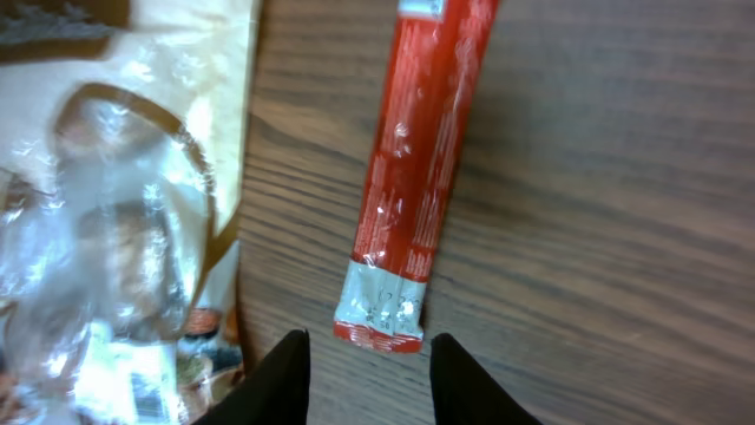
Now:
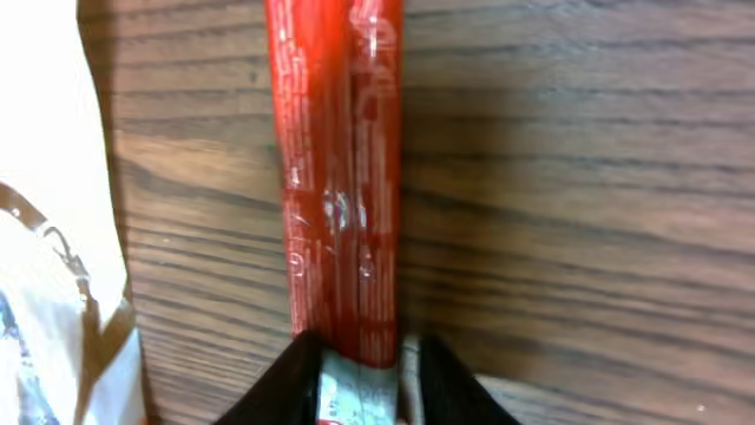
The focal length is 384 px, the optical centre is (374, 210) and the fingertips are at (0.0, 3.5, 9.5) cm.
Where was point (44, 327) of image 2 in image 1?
[182, 225]
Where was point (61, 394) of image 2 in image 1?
[188, 274]
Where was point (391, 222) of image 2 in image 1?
[449, 180]
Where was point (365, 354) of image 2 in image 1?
[410, 269]
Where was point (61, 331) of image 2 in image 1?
[193, 230]
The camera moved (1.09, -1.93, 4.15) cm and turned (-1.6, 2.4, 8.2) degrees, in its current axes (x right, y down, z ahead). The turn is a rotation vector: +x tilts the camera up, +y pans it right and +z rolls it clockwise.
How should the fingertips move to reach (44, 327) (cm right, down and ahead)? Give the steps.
Same point in image 1: (182, 225)
Lens distortion: small
Without the rotation = (182, 225) rotated by (1.6, -2.4, -8.2) degrees = (165, 243)
Disparity in x = 165 - 44 = 121 px
Pixels from centre = 165 - 374 = -209 px
Depth = (focal length * move right - pixels from centre * move ahead) / disparity = (384 * 1.09 - (-209) * 4.15) / 121 = (418.56 - (-867.35)) / 121 = 1285.91 / 121 = 10.6 cm
Right of the camera = (x - centre x) * depth / focal length = (44 - 374) * 10.6 / 384 = -9.1 cm
Down from the camera = (y - centre y) * depth / focal length = (327 - 210) * 10.6 / 384 = 3.2 cm
Offset = (right, down, depth) - fingertips = (-9.1, 3.2, 10.6) - (0.0, 3.5, 9.5) = (-9.1, -0.3, 1.1) cm
Between the fingers? no
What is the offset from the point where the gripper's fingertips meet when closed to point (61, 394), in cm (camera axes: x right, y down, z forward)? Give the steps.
Same point in image 1: (188, 274)
Lens distortion: small
Without the rotation = (188, 274) rotated by (1.6, -2.4, -8.2) degrees = (179, 292)
Disparity in x = 179 - 61 = 118 px
Pixels from centre = 179 - 374 = -195 px
Depth = (focal length * move right - pixels from centre * move ahead) / disparity = (384 * 1.09 - (-195) * 4.15) / 118 = (418.56 - (-809.25)) / 118 = 1227.81 / 118 = 10.4 cm
Right of the camera ~ -8.6 cm
Down from the camera ~ 5.1 cm
Offset = (right, down, depth) - fingertips = (-8.6, 5.1, 10.4) - (0.0, 3.5, 9.5) = (-8.6, 1.6, 0.9) cm
Between the fingers? no
